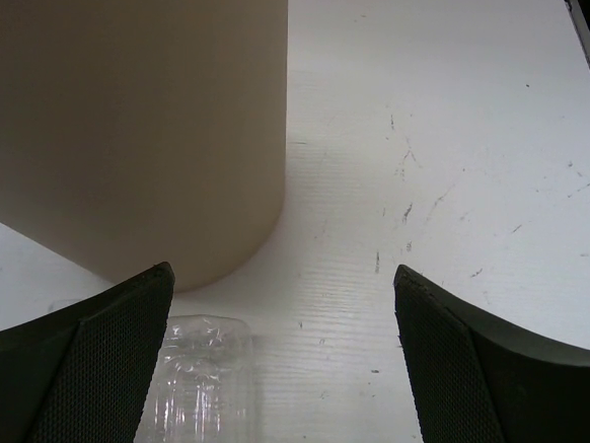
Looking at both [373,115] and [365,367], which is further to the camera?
[373,115]

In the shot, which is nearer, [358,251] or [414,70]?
[358,251]

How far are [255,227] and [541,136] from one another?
0.236 meters

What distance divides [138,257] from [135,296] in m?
0.087

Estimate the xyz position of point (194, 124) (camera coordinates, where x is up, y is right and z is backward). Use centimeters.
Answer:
(3.2, -3.3, -13.2)

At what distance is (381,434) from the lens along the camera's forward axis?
21.4 cm

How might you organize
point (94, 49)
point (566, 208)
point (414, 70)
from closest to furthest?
point (94, 49) → point (566, 208) → point (414, 70)

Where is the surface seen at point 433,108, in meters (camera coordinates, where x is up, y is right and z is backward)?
(0.091, 0.112, -0.320)

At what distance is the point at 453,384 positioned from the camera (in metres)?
0.090

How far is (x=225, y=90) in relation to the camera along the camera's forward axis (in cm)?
13.2

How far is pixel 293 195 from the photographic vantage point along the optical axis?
28.6cm

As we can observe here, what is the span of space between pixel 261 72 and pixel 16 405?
12.2cm

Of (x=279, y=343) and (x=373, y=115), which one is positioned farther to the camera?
(x=373, y=115)

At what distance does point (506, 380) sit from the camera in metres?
0.067

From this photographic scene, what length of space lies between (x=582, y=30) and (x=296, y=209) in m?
0.336

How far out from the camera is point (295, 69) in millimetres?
344

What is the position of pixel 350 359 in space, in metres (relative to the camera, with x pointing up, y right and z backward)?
(-0.082, 0.033, -0.233)

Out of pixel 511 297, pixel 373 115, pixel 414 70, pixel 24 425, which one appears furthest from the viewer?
pixel 414 70

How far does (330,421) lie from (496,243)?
0.517ft

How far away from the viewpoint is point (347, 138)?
308 millimetres

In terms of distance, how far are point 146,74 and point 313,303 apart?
0.579 feet

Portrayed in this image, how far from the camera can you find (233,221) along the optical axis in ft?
0.677

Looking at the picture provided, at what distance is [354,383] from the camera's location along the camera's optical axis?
226 millimetres
